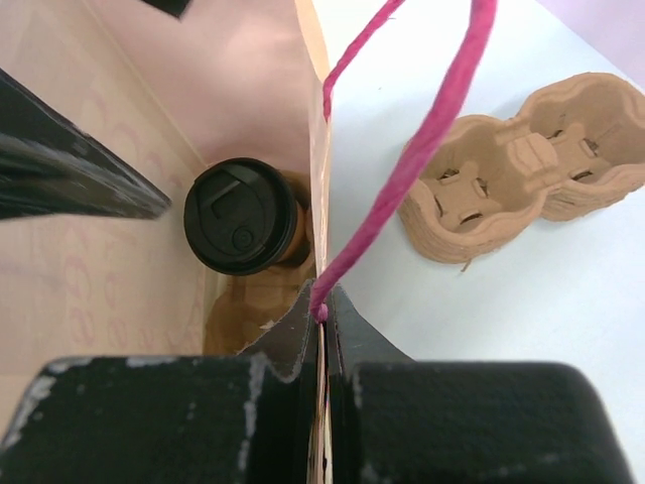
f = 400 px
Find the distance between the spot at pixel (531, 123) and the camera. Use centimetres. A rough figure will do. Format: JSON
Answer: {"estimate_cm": 34}
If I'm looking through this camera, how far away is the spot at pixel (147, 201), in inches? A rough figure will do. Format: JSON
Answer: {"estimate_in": 5}
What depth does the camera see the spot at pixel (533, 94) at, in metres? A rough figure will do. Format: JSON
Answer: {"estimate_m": 0.33}
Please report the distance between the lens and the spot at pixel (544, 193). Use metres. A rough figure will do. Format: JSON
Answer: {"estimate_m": 0.30}
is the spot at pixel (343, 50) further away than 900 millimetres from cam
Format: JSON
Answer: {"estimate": false}
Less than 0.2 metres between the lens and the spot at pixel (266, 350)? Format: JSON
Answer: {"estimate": true}
